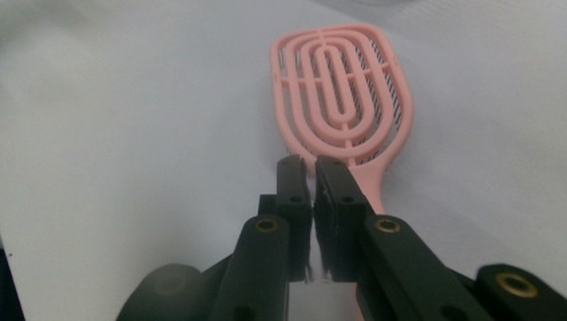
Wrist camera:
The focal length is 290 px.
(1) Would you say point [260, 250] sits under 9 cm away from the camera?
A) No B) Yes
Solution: B
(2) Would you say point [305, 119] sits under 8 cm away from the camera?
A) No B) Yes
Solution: A
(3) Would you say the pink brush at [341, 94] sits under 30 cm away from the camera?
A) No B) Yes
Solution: B
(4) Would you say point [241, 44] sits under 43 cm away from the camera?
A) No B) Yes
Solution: B
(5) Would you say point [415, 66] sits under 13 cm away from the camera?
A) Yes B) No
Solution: B
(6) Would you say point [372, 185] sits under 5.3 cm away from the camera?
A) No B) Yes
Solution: A
